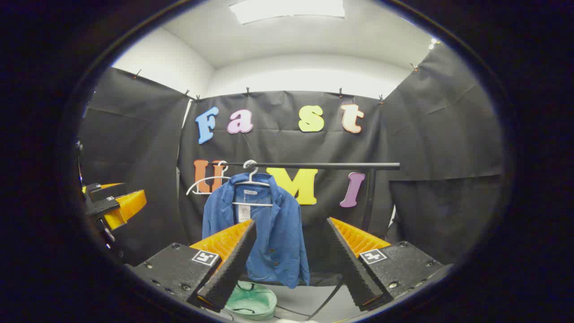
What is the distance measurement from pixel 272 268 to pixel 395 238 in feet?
3.362

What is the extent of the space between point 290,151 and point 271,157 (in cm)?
14.4

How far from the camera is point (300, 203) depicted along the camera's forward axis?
98.3 centimetres

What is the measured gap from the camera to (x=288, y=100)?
111.7 cm

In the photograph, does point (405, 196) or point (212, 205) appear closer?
point (212, 205)

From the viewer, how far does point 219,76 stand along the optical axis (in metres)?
1.496

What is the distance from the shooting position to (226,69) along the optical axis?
1.515m

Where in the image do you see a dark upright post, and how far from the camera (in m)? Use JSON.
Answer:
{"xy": [370, 197], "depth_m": 0.271}

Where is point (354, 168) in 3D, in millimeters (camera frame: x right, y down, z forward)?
(149, 7, 301)

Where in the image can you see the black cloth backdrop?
(440, 135)

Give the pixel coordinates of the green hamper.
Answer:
(250, 302)

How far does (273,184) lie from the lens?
536mm

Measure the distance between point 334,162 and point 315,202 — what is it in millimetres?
368

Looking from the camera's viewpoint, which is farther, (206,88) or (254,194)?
(206,88)

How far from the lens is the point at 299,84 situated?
1319mm

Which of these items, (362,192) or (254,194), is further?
(362,192)

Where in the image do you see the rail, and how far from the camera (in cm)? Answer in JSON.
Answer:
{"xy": [313, 166], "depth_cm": 37.7}

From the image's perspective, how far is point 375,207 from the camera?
980mm

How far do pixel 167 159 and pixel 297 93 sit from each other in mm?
1269

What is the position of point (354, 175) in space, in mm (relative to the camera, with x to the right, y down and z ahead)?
(499, 86, 994)

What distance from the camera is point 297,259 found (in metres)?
0.501
